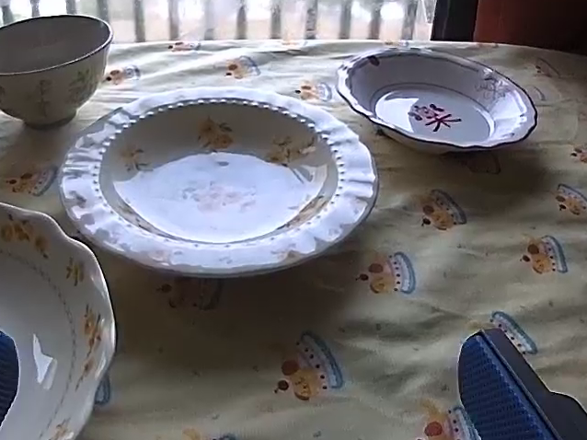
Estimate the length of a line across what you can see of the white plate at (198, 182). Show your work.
Real size: about 20.0 cm
Edges: (61, 182), (376, 182)
Apparent size = 376 - 61 = 315 px
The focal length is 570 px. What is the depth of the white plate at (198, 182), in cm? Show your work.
Distance from the camera = focal length * real size / apparent size = 570 * 20.0 / 315 = 36.2 cm
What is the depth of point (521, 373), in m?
0.090
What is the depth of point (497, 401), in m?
0.092
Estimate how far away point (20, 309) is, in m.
0.294
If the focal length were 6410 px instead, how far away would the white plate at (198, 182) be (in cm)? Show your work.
Distance from the camera = focal length * real size / apparent size = 6410 * 20.0 / 315 = 407.0 cm
